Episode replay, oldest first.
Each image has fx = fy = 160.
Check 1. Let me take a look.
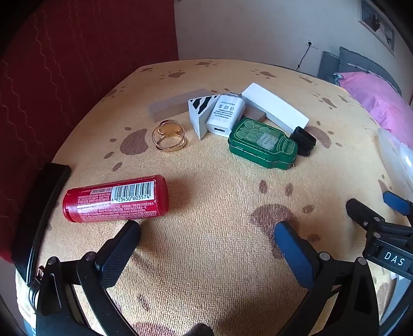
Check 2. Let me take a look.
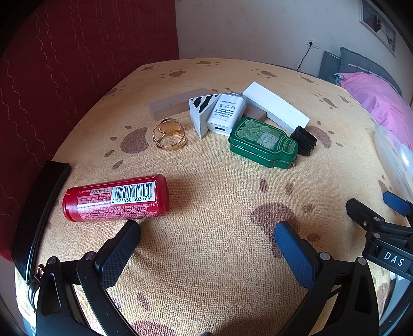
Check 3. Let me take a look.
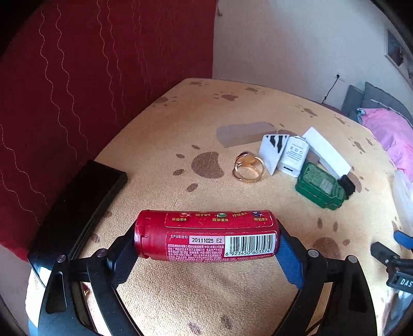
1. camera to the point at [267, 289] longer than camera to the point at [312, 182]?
no
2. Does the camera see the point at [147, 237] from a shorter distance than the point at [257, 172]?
yes
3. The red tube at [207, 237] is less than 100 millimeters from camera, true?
yes
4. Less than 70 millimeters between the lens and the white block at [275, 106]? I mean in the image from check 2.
no
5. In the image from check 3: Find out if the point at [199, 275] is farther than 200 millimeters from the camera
no
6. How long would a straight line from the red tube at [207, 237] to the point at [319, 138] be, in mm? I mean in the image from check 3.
211
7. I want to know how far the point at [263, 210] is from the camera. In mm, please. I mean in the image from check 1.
117
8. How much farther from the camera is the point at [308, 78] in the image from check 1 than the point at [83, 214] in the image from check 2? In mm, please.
257
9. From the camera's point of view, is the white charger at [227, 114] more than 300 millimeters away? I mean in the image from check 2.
no
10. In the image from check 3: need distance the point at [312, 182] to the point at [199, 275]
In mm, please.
145
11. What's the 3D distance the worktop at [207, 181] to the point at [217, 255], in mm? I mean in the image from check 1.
61
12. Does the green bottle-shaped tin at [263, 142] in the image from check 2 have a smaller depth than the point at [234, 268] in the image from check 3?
no
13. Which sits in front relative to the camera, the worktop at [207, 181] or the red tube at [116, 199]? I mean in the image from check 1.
red tube
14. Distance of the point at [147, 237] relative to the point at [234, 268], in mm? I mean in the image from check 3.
70
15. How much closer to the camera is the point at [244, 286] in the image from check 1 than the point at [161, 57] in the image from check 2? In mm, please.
601
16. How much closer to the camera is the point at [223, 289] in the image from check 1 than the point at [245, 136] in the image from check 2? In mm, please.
56
